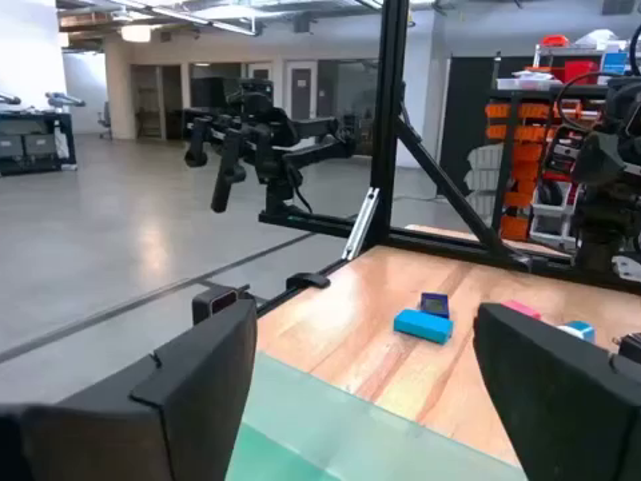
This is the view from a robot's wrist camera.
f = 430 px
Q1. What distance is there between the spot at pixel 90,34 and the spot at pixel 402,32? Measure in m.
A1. 5.987 m

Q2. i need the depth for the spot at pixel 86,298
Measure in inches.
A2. 93.5 in

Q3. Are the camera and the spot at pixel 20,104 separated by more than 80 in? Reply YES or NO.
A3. YES

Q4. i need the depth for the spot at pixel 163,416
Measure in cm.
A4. 5.8 cm

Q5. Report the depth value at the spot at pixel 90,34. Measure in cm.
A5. 536.2 cm

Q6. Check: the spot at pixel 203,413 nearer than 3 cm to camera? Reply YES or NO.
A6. NO

